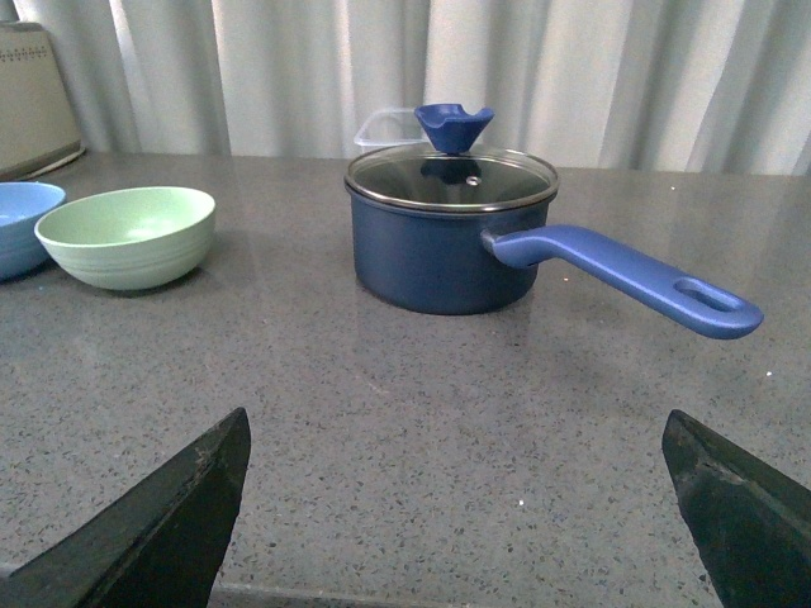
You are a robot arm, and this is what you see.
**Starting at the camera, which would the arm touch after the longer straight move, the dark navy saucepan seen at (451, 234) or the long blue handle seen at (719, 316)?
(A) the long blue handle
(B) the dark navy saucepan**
B

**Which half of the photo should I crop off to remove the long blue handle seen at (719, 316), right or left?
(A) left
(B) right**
B

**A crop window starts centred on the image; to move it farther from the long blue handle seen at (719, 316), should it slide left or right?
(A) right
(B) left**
B

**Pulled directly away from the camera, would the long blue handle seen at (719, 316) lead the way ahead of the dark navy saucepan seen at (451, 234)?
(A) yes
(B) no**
B

